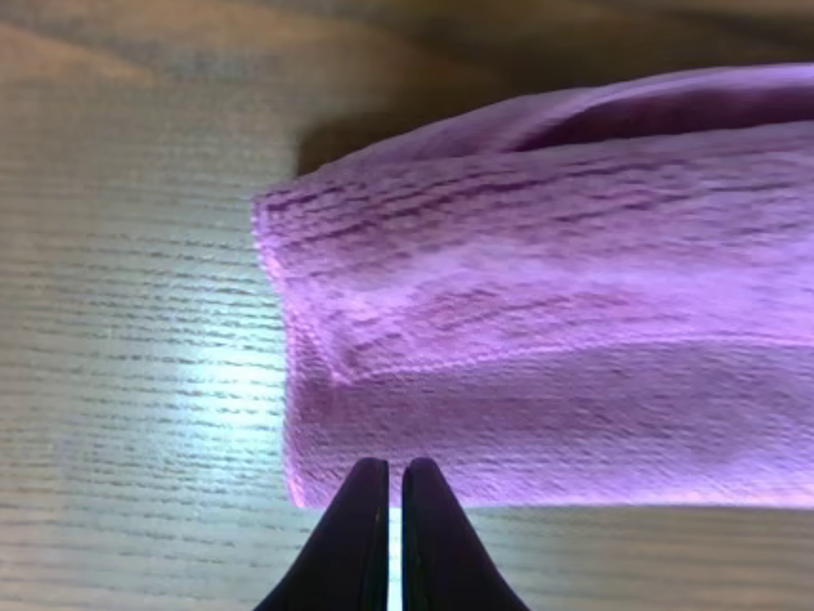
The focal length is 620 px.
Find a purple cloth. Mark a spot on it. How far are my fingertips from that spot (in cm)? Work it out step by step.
Where the fingertips would meet: pixel (385, 490), depth ≈ 9.5 cm
Purple cloth: pixel (634, 283), depth ≈ 13.4 cm
Forward = object depth - fingertip depth = 13.4 - 9.5 = 3.9 cm
Right of the fingertips ≈ 5.4 cm
Down from the fingertips ≈ -3.1 cm
Distance = sqrt(forward^2 + right^2 + down^2) = sqrt(3.9^2 + 5.4^2 + (-3.1)^2) = 7.3 cm
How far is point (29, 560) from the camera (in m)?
0.192
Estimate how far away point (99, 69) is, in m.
0.153
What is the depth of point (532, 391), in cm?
15.1
